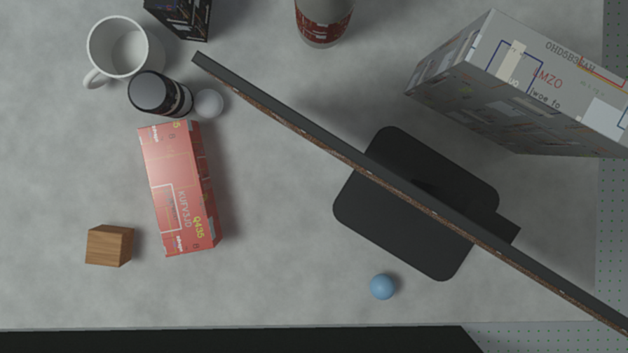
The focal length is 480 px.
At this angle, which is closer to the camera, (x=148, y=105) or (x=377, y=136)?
(x=148, y=105)

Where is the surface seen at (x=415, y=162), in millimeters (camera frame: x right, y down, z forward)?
(155, -22, 728)

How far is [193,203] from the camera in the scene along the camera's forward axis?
665 millimetres

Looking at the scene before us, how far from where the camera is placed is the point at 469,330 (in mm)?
1458

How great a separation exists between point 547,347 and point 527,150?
41.34 inches

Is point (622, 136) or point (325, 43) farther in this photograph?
point (325, 43)

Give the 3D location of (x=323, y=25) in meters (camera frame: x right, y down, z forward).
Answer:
(0.011, -0.183, 0.580)

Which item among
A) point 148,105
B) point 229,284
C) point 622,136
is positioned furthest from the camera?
point 229,284

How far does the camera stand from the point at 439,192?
0.57m

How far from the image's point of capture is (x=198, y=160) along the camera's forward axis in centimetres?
68.1

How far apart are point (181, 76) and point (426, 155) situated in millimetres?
390

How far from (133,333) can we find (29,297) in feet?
2.41

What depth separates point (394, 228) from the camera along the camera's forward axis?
734 mm

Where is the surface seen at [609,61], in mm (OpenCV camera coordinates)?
(871, -340, 1410)

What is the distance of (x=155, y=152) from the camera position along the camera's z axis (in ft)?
2.16

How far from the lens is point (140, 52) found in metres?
0.72

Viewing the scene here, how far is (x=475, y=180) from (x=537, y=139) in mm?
153

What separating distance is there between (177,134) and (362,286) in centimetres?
36.2

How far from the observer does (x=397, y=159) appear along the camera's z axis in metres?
0.73

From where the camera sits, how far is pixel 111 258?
690 mm

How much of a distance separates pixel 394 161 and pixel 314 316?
27.2 cm

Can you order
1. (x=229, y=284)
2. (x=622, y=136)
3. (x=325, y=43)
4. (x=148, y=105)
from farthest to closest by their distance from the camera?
(x=229, y=284), (x=325, y=43), (x=148, y=105), (x=622, y=136)

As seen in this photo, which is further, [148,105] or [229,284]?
[229,284]
